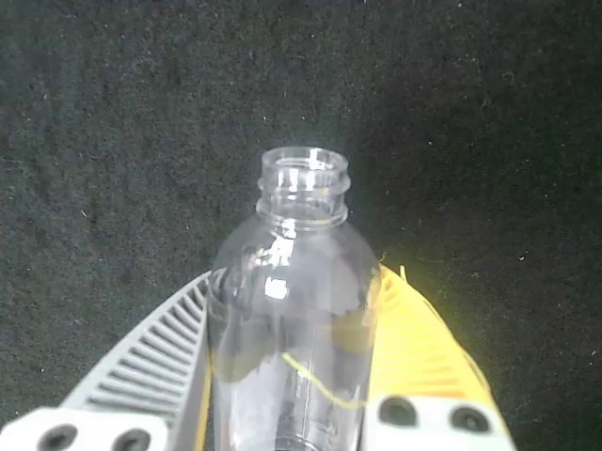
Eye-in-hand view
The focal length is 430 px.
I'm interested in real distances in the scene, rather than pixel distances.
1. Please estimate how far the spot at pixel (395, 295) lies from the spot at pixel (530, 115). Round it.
9 centimeters.
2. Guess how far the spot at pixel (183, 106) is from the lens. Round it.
17 centimeters.
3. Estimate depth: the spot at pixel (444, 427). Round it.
7 centimeters.
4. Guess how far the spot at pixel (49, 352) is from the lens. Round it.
20 centimeters.
